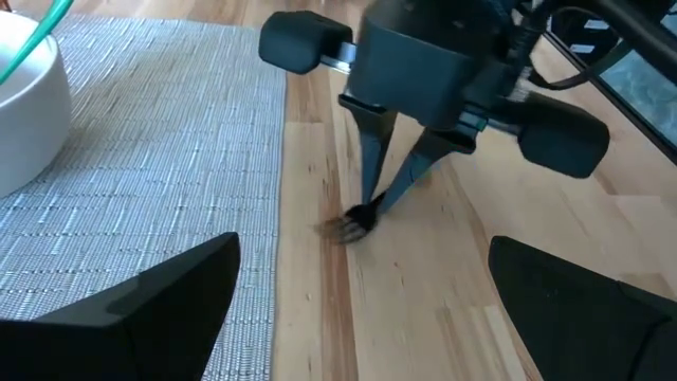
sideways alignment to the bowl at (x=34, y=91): 173 mm to the left.
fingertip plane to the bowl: 90 mm.
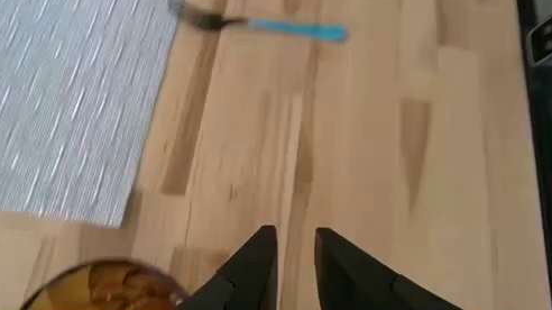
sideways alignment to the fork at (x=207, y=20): 72 mm to the left.
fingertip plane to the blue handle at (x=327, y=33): 307 mm.
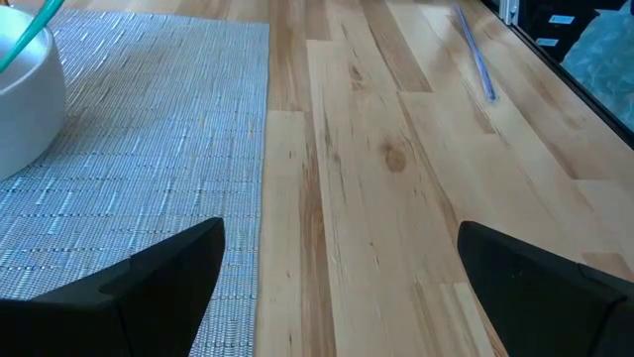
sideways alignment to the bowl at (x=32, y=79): 172 mm to the left.
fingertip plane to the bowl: 90 mm.
